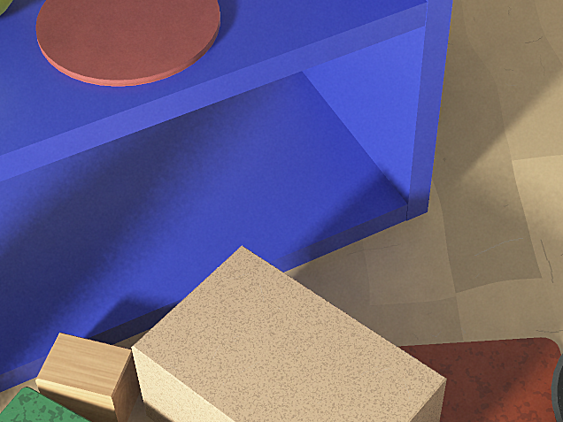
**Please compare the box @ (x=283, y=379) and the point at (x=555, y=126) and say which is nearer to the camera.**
the box @ (x=283, y=379)

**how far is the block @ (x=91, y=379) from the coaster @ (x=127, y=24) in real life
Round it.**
about 7 inches

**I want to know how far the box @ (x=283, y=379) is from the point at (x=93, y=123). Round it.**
about 6 inches

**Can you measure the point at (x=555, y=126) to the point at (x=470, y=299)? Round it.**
about 6 inches

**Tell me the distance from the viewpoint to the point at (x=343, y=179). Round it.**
about 27 inches

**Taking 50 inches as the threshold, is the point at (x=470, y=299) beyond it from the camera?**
no

